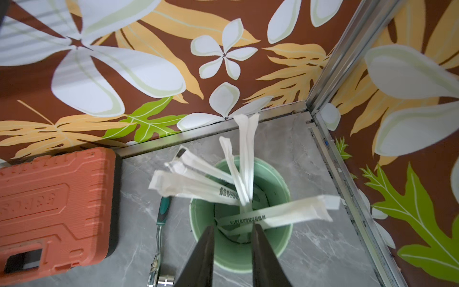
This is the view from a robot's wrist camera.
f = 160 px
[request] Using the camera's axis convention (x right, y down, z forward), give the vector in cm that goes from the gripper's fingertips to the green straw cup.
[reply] (0.5, 6.5, 7.8)
